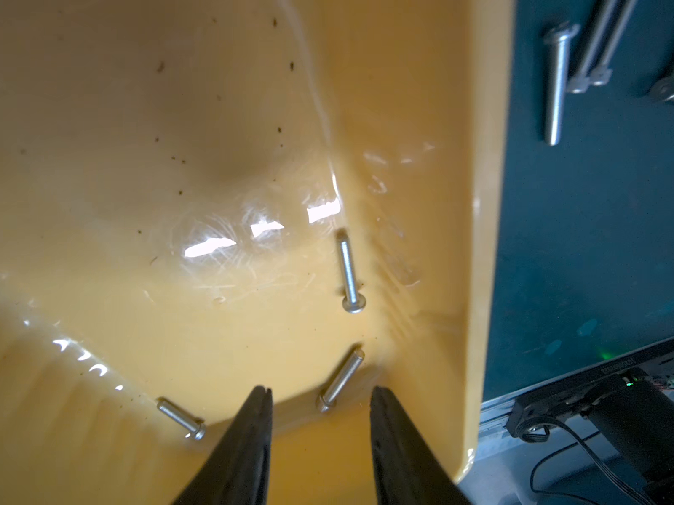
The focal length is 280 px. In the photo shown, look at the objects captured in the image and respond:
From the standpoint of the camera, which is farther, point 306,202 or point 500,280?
point 500,280

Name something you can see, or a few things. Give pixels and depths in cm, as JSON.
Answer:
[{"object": "side wall", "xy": [349, 272], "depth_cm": 13.3}, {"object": "end wall", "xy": [320, 455], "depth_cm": 18.4}]

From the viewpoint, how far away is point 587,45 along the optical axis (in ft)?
0.355

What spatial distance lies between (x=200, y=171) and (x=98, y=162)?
3.0 centimetres

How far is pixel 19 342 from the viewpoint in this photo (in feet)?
0.350

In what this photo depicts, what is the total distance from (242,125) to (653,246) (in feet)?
0.869

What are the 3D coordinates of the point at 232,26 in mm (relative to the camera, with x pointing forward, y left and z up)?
(76, 29, 59)

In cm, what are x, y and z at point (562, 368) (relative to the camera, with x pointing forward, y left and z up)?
(27.1, -20.4, -9.9)

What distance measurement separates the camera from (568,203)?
0.154m

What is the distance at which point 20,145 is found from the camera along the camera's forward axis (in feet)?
0.253

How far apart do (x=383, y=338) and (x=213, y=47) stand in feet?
0.490

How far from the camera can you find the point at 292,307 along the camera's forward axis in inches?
5.52

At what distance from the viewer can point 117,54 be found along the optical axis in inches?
2.86

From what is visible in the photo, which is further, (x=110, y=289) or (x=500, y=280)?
(x=500, y=280)

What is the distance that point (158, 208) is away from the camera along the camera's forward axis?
97mm

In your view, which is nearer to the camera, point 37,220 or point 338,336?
point 37,220

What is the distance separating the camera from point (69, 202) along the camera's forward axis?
8.8 centimetres
